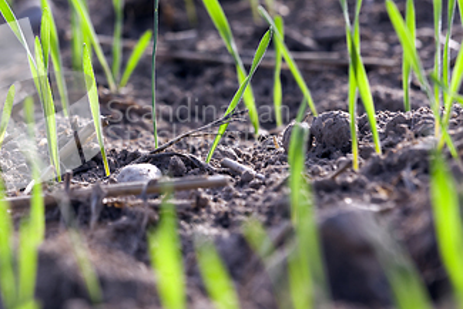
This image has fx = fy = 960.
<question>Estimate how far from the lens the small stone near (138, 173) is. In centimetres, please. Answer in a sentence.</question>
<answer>The camera is separated from the small stone near (138, 173) by 33.7 centimetres.</answer>
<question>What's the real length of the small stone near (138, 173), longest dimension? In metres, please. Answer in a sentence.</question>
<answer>In the real world, the longest dimension of the small stone near (138, 173) is about 0.015 metres.</answer>
